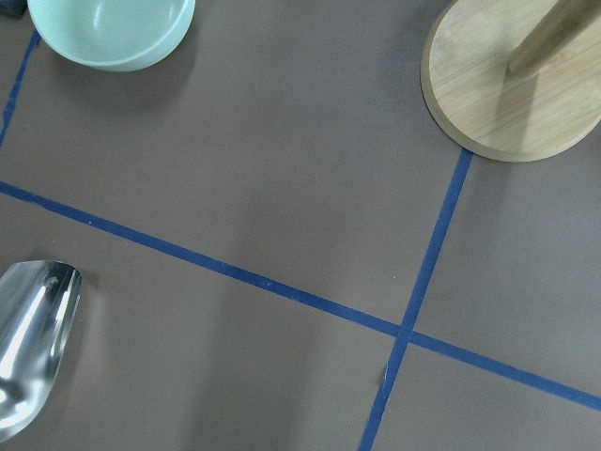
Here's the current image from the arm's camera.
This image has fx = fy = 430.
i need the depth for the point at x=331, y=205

36 centimetres

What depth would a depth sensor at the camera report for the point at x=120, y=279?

38 centimetres

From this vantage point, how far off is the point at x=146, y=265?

38 centimetres

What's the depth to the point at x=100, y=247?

38 centimetres

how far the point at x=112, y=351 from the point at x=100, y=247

9 centimetres

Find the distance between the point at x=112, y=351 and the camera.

38 centimetres

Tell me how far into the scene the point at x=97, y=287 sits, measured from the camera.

38 centimetres

